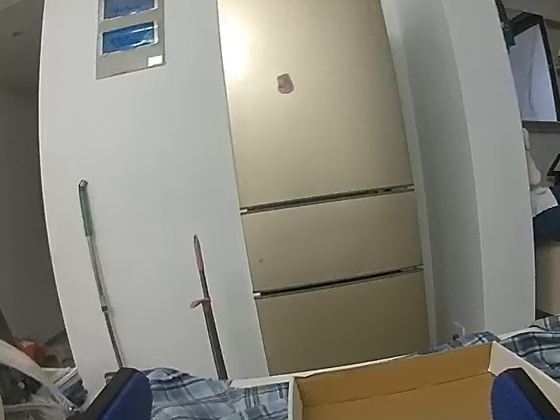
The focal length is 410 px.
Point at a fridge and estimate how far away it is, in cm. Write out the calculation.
Position in the image: (317, 122)
Edge pixels: (235, 172), (406, 147)
Span in pixels = √((406 - 235)² + (172 - 147)²) = 173 px
Physical span ≈ 51.6 cm
Depth = focal length · physical span / span in pixels = 410 · 51.6 / 173 = 122.3 cm
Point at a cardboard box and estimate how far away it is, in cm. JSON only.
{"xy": [350, 417], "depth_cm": 40.1}
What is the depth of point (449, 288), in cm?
164.8
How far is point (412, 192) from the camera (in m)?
1.21
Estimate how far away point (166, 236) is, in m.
1.61
